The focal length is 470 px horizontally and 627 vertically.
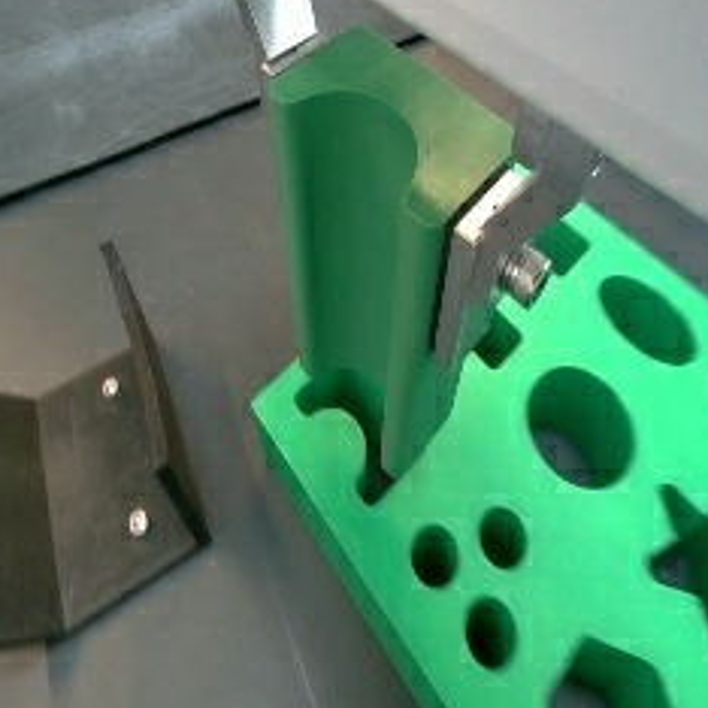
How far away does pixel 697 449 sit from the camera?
9.05 inches

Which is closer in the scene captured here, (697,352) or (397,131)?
(397,131)

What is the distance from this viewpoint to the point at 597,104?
0.216 ft

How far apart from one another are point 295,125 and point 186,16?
369 millimetres

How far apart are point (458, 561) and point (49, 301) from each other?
31.8 cm

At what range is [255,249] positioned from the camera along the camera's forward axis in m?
0.36

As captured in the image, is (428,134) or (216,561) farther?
(216,561)

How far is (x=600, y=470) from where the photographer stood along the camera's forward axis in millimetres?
266

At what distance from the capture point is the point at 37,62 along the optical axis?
0.39 m

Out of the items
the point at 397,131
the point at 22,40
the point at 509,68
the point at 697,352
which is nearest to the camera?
the point at 509,68

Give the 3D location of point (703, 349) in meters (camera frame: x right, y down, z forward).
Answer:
(0.192, -0.002, 0.257)

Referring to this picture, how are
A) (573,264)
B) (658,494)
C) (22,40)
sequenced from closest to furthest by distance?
(658,494), (573,264), (22,40)

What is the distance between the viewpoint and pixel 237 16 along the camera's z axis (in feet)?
1.43

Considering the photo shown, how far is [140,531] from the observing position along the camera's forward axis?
258mm

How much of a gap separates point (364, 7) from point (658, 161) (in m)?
0.49

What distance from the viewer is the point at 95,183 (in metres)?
0.40

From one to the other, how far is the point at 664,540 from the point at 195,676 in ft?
0.75

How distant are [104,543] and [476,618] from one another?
19.8cm

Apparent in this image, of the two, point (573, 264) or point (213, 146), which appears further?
point (213, 146)

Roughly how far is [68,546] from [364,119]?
0.24 meters

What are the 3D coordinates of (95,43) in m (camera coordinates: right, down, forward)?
(-0.223, -0.201, 0.401)

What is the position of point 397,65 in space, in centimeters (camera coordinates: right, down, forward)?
(1.2, -6.0, 13.0)

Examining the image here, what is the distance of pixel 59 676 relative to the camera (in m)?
0.24
